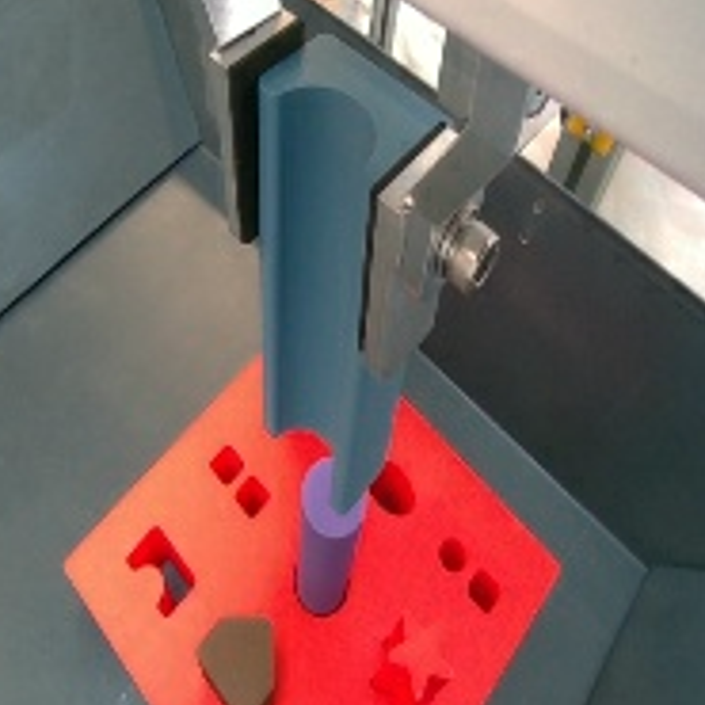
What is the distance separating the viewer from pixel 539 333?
44.8 cm

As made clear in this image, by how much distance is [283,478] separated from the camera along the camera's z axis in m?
0.403

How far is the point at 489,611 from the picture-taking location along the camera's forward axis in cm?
40.0

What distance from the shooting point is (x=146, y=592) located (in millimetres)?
359

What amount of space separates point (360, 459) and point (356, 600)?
0.690ft

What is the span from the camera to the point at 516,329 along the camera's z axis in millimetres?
458

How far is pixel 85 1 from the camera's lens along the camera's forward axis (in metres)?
0.527

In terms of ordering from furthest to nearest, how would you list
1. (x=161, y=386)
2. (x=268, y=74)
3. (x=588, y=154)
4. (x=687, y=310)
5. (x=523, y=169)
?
(x=161, y=386)
(x=588, y=154)
(x=523, y=169)
(x=687, y=310)
(x=268, y=74)

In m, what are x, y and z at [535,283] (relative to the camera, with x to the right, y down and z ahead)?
(0.129, -0.036, 0.436)

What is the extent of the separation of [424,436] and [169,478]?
7.10 inches

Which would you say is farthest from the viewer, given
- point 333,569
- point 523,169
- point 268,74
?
point 523,169

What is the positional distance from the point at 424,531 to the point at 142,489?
19.0 centimetres

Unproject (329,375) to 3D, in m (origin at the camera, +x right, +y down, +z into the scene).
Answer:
(-0.007, 0.005, 0.181)

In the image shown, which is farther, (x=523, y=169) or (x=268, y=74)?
(x=523, y=169)

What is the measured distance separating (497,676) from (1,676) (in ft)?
1.062

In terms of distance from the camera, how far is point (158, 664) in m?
0.342

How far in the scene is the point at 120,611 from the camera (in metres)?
0.352

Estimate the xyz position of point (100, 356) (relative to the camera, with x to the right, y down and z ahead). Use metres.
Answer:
(-0.212, 0.002, 0.484)

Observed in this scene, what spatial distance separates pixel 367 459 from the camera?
19.0 cm

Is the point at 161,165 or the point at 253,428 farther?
the point at 161,165

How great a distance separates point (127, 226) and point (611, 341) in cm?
41.4

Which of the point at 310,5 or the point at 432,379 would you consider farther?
the point at 432,379

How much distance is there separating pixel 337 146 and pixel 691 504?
380 mm
